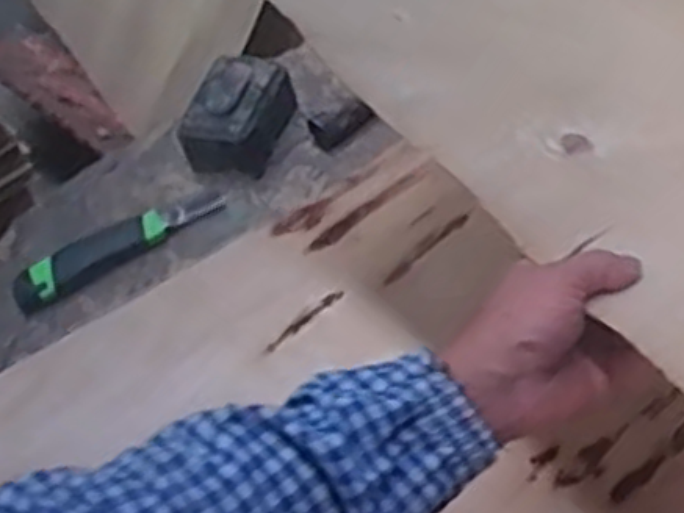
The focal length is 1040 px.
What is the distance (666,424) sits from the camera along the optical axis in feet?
2.182

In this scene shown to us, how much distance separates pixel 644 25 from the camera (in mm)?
738

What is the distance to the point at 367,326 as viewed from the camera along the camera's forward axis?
75.7 cm

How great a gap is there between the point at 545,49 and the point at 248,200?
1.149 ft

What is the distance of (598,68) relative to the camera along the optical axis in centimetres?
68.6

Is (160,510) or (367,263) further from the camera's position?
(367,263)

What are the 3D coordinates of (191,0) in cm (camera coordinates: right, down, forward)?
(-23.8, -40.6, 166.3)

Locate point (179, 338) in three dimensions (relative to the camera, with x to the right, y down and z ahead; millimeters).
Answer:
(-116, 59, 746)

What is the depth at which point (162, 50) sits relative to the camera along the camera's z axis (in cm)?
172.7

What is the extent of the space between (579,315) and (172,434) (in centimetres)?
20.8

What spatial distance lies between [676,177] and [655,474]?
0.187 m

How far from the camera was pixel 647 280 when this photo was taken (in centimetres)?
55.0

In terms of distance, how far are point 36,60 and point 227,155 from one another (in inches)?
41.46

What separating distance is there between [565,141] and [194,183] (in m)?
0.435

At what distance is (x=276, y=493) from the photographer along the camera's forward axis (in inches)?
18.35

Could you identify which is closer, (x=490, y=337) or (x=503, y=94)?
(x=490, y=337)

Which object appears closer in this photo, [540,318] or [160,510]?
[160,510]

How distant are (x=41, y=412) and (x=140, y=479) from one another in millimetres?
280

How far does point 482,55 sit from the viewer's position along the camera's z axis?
26.53 inches

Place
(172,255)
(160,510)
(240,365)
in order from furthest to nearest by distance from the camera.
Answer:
(172,255), (240,365), (160,510)

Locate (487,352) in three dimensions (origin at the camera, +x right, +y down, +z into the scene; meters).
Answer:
(0.073, 0.048, 0.516)

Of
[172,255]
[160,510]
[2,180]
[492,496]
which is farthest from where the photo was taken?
[2,180]

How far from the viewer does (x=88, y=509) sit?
0.442m
